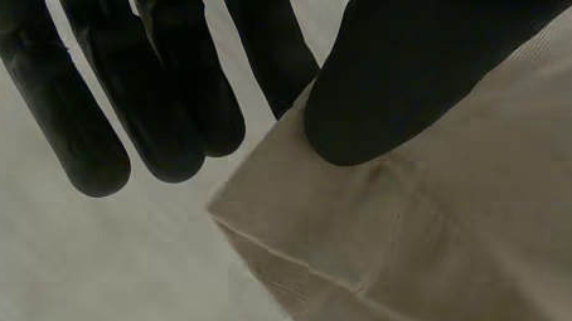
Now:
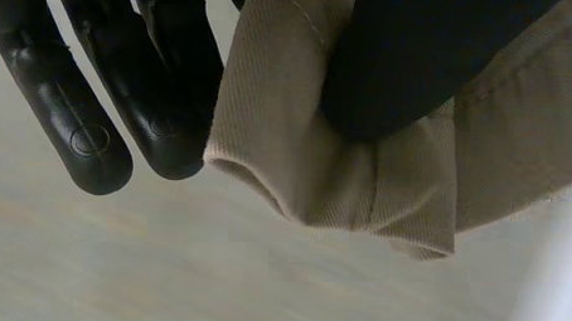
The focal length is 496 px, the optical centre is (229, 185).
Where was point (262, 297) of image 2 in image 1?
[75, 239]
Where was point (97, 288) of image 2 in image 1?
out of view
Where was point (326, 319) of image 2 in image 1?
[123, 275]
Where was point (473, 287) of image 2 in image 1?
[249, 289]
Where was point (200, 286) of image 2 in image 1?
[24, 211]
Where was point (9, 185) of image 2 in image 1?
out of view
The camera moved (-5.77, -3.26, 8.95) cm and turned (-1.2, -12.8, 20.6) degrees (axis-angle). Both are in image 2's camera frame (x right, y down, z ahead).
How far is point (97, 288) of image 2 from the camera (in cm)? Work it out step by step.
In image 1: out of view, so can't triangulate
Depth ≈ 55.9 cm
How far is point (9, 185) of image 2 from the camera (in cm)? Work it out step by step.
In image 1: out of view, so can't triangulate
Depth ≈ 56.4 cm
